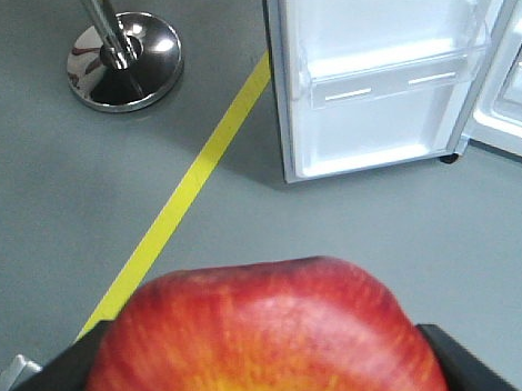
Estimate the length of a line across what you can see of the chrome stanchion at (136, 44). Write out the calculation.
Actual size ≈ 28.4 cm
Edge pixels: (75, 43), (180, 45)
Size in the image = sqrt((180 - 75)^2 + (45 - 43)^2) = 105 px
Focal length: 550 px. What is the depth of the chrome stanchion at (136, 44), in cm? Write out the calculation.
Distance = focal length * actual size / size in the image = 550 * 28.4 / 105 = 148.8 cm
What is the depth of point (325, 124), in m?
1.026
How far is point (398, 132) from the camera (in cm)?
110.6
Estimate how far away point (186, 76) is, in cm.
144.7
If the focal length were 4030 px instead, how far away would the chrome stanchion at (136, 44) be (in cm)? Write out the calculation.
Distance = focal length * actual size / size in the image = 4030 * 28.4 / 105 = 1090.0 cm
